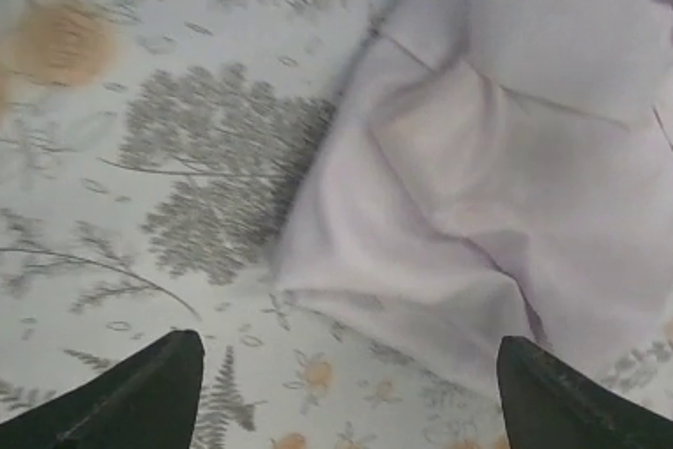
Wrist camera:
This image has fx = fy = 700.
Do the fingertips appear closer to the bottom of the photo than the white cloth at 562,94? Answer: yes
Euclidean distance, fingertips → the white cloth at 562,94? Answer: approx. 171 mm
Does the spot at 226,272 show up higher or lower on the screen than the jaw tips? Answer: higher
